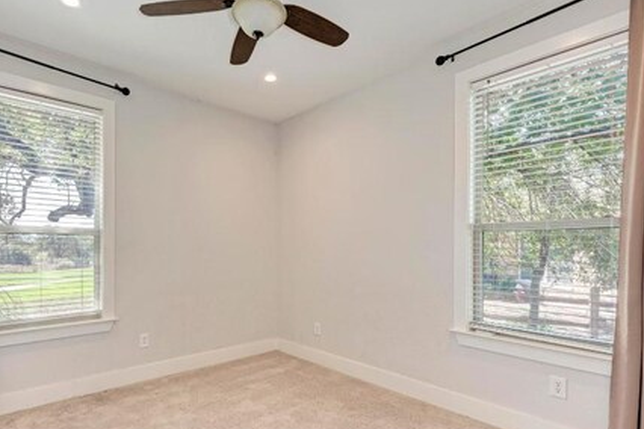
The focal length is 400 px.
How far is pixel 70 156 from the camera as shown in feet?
9.54

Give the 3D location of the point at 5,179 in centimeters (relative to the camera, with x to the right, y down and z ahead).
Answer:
(-225, -26, 255)

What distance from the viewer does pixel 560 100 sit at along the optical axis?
2.68 m

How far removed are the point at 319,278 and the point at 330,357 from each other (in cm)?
77

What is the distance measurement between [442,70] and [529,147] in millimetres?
871

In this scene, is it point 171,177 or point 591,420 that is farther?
point 171,177

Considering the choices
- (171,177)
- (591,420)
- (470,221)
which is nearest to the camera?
(591,420)

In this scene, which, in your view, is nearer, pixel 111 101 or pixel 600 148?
pixel 600 148

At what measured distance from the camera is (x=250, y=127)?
4318mm

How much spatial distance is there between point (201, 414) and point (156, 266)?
139cm

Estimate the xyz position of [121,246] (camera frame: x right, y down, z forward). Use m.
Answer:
(-1.71, 0.28, 3.16)

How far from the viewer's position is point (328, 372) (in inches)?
144

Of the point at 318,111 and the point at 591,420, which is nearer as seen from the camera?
the point at 591,420

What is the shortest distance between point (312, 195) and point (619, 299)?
2.58 meters

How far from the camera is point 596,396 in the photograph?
2380mm

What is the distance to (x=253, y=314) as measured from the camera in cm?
417

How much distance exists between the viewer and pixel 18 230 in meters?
2.58

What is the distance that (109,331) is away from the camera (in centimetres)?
301

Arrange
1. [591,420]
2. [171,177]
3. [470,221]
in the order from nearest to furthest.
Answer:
[591,420] < [470,221] < [171,177]

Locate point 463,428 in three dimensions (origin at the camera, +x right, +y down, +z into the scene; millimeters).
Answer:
(891, 1394, 2657)

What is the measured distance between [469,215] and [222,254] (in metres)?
2.29

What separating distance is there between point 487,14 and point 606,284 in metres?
1.77

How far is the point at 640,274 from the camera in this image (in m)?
2.18
